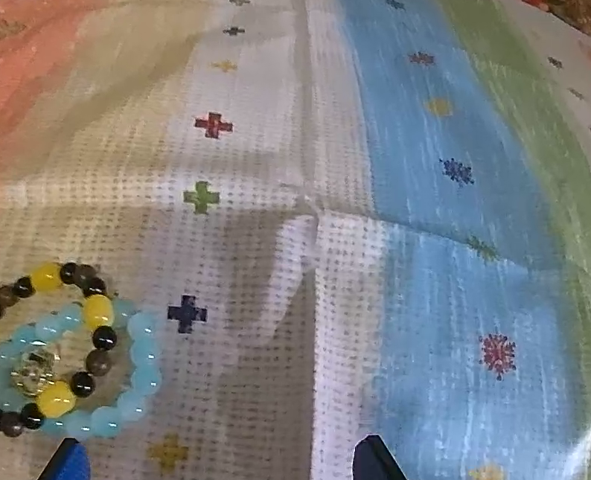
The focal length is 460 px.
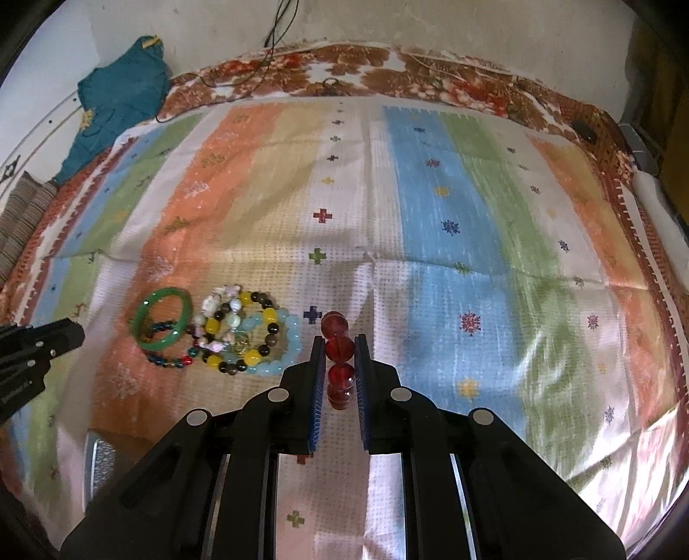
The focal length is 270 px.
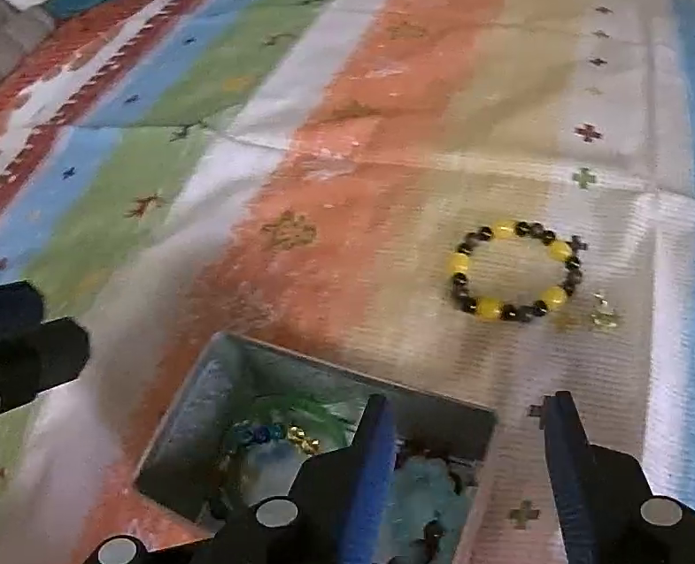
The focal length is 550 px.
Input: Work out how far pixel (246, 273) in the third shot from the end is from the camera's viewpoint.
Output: Somewhere near 0.192 metres.
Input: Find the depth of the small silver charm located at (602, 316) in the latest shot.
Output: Roughly 0.286 metres.
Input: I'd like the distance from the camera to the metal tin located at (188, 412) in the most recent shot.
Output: 0.247 metres or so.
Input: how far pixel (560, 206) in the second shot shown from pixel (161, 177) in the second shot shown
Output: roughly 0.653 metres
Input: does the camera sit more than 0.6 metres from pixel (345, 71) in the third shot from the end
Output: no
